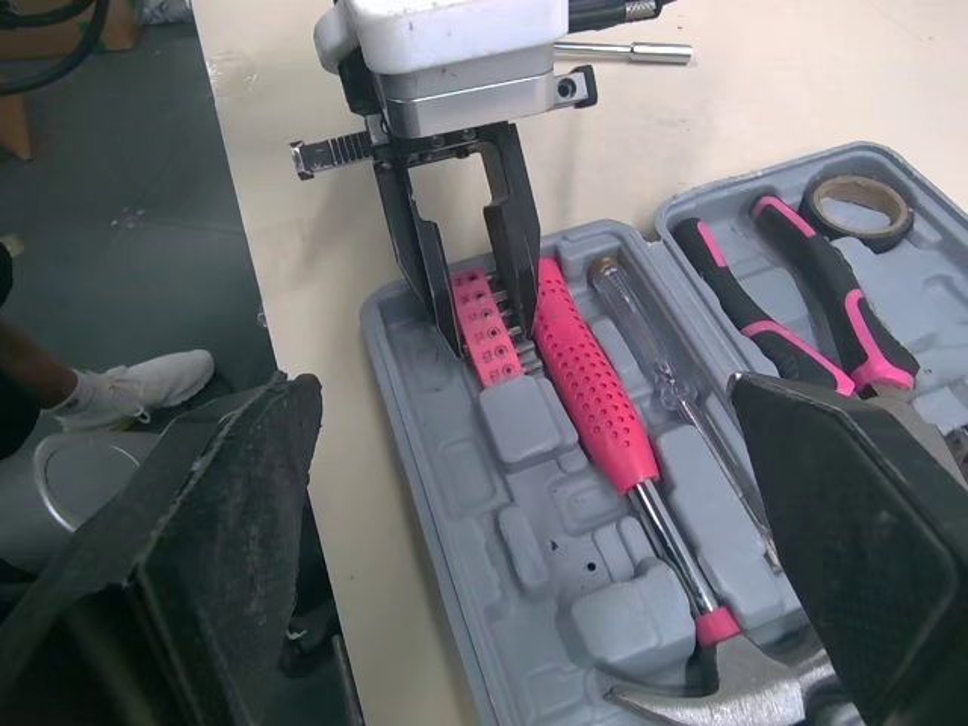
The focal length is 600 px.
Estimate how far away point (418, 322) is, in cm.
23.6
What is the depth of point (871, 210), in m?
0.253
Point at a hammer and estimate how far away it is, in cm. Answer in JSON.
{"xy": [758, 688], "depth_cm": 15.6}
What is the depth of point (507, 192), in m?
0.208
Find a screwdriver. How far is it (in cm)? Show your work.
Pixel: (599, 407)
Endpoints: (538, 295), (723, 639)
Size in pixels = √((723 - 538)² + (639 - 295)²) = 391 px
Physical size ≈ 13.0 cm
Distance = focal length × physical size / size in pixels = 600 × 13.0 / 391 = 19.9 cm
